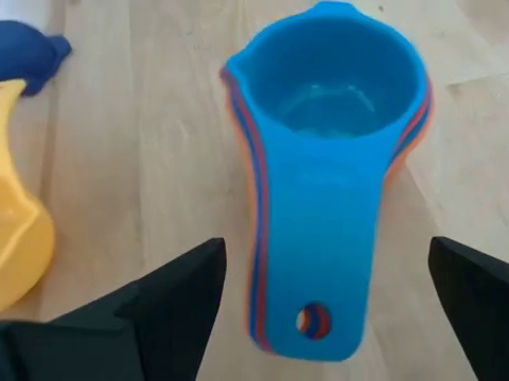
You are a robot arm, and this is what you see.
1. If the gripper sweeps from the far left of the camera view to the far right, does it pass the smooth yellow plastic measuring cup @ (2,227) before or after passing its current position?
Before
2. If a cover slid in from the right edge of the image, would the smooth yellow plastic measuring cup @ (2,227) be hidden after or before the blue cup @ (326,78)?
After
